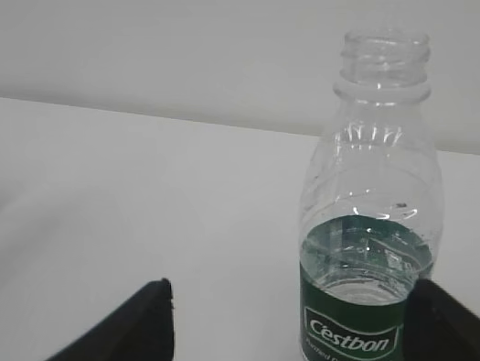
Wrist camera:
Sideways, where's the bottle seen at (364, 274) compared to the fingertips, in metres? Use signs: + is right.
0.031
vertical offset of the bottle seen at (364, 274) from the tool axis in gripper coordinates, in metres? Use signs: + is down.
0.023
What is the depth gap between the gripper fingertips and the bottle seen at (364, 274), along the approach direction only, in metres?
0.046
